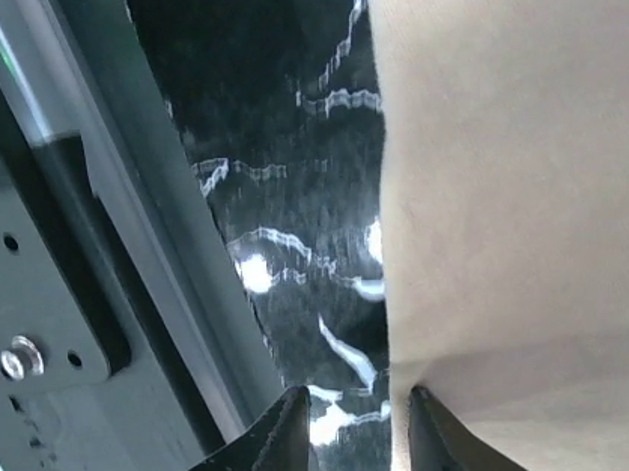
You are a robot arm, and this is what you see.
If the hand keeps moving straight where it points, how far until the fingertips are level with the tan cloth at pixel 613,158? Give it in cm. Leave out the unit.
1.3
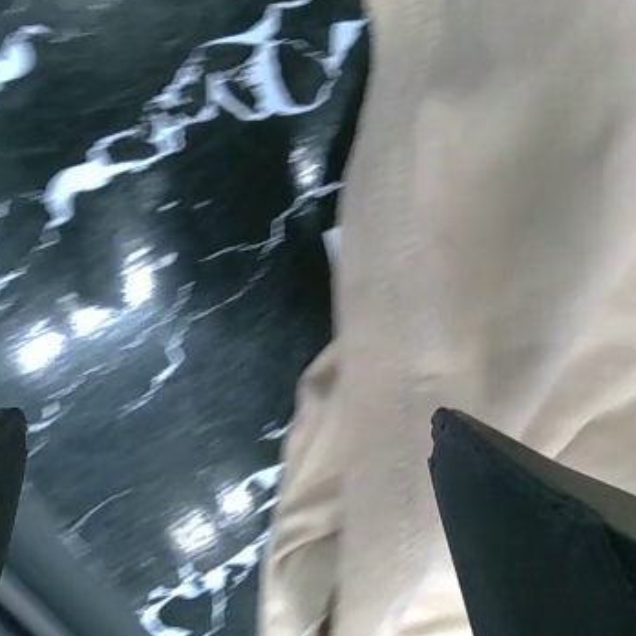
If the hand keeps moving straight where it points, how far until the fingertips are level with the cloth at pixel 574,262? Give it in cm. Leave out the unit.
2.7
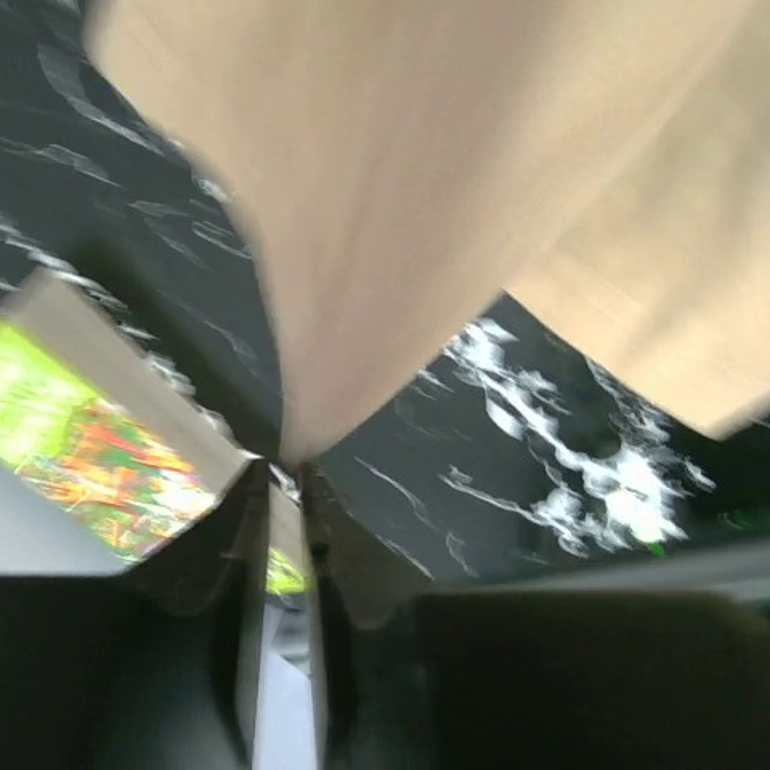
If the hand keeps moving straight where it points, how far until the fingertips are level with the tan cloth at pixel 413,153? Give it in cm. Leave out the unit.
7.6
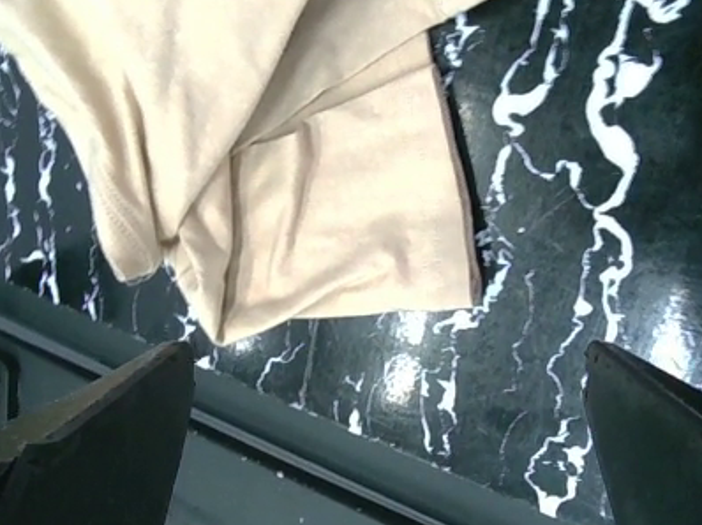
If the hand keeps moving straight where it points, how far until the fingertips are level with the cloth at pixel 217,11? Give it in cm. Leave out the unit.
19.0
